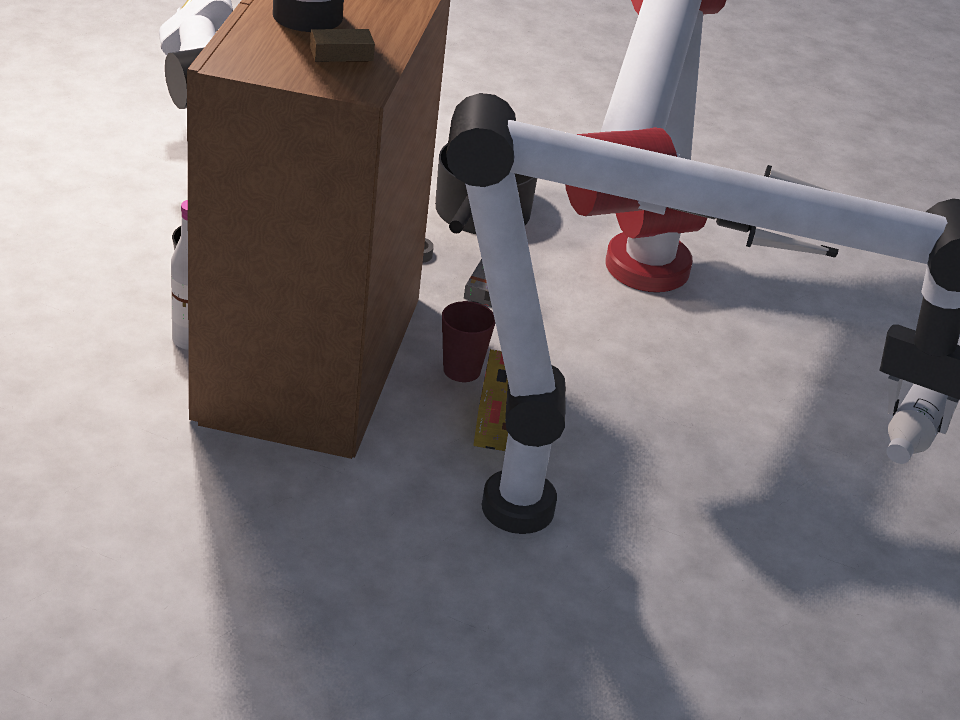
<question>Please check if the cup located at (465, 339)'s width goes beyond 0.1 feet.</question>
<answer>yes</answer>
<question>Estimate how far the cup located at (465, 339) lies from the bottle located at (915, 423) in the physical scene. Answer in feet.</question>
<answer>approx. 2 feet</answer>
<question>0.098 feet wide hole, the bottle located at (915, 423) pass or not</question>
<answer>no</answer>
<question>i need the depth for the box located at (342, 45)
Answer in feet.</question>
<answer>approx. 6 feet</answer>
